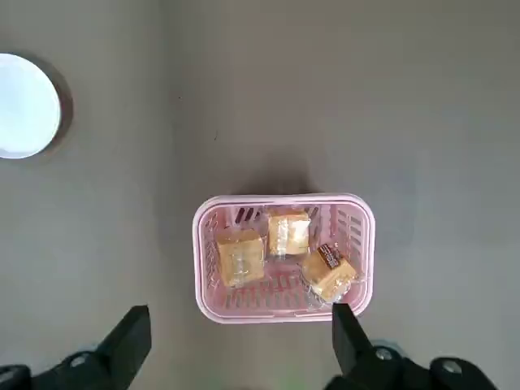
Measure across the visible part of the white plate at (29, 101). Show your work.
Physical size ≈ 16.5 cm
Opposite edges: (30, 62), (30, 155)
Size in pixels = 155 − 62 = 93 px
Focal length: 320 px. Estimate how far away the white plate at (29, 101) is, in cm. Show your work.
Depth = focal length × physical size / size in pixels = 320 × 16.5 / 93 = 56.8 cm
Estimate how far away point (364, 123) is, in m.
0.591
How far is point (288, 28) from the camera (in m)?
0.564
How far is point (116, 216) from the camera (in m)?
0.610
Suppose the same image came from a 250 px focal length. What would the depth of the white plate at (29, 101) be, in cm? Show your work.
Depth = focal length × physical size / size in pixels = 250 × 16.5 / 93 = 44.4 cm
